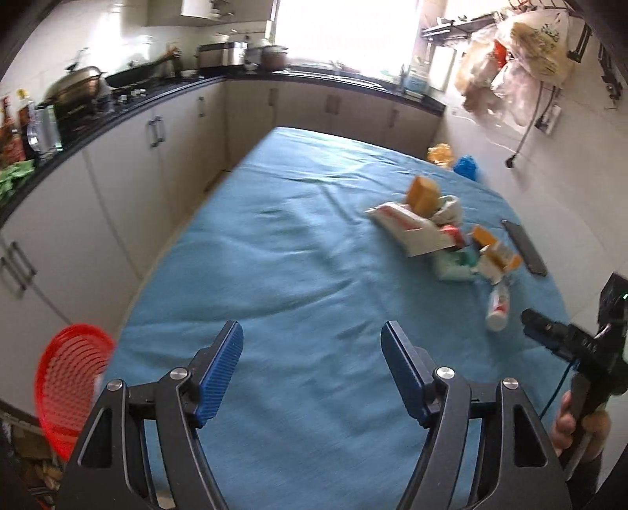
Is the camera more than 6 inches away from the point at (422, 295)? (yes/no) Yes.
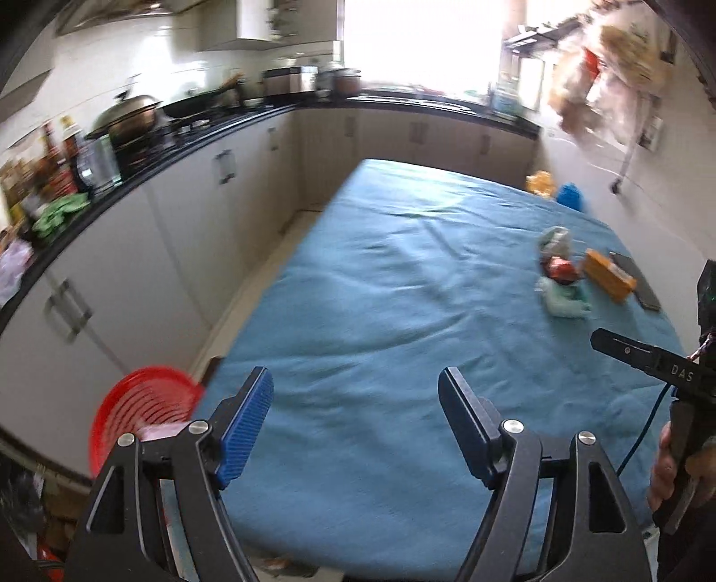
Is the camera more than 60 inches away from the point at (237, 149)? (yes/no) No.
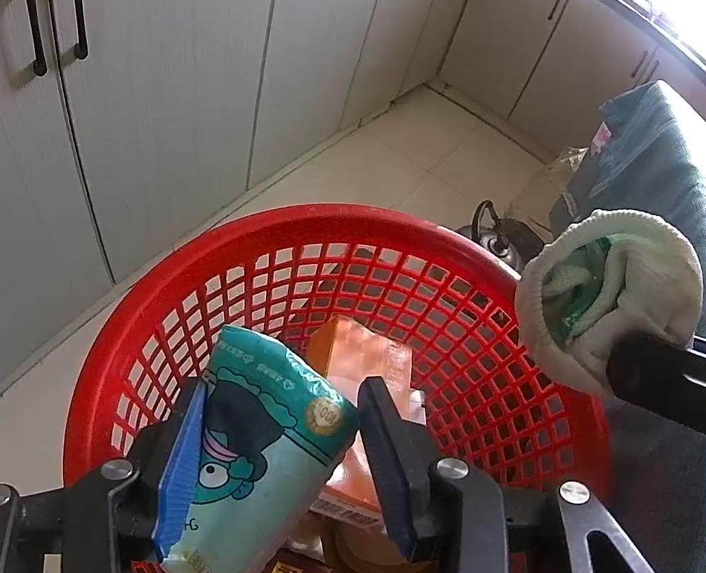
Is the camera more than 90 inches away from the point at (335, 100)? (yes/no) No.
